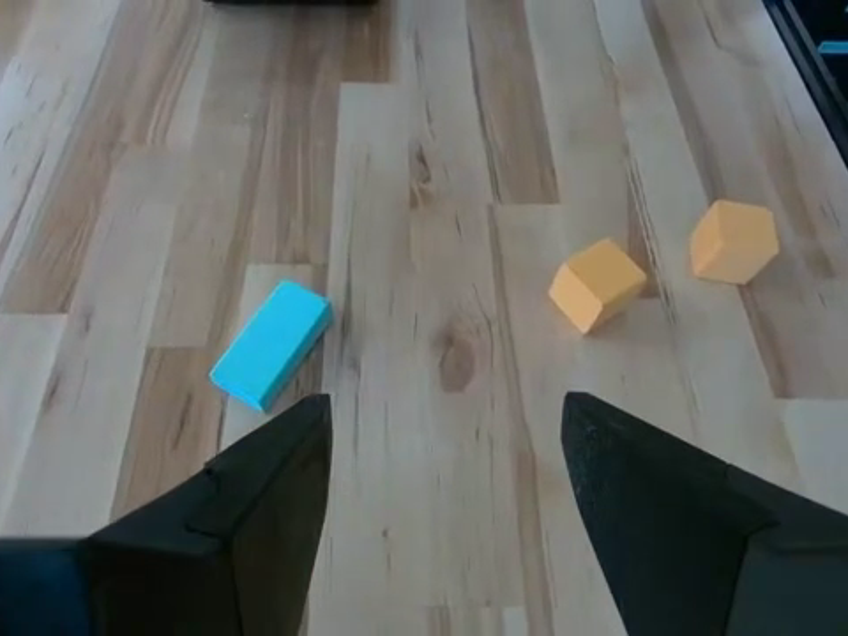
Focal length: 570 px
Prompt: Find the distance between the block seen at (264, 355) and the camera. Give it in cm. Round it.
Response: 26 centimetres

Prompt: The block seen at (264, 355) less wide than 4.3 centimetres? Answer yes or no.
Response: yes

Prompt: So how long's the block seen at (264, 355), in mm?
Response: 62 millimetres

